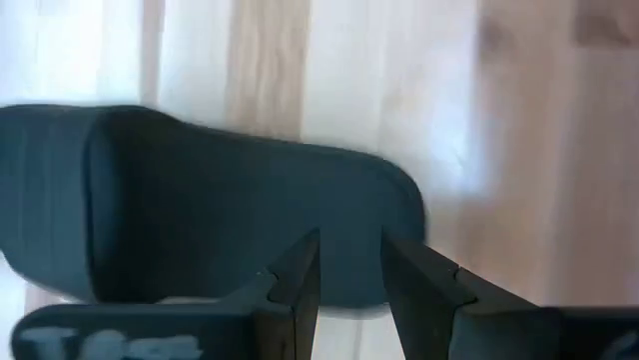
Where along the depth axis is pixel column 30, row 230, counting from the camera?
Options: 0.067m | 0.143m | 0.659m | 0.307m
0.143m
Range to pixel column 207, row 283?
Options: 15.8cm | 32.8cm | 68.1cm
15.8cm
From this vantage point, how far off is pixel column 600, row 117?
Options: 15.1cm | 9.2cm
15.1cm
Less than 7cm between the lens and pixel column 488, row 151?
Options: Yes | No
No
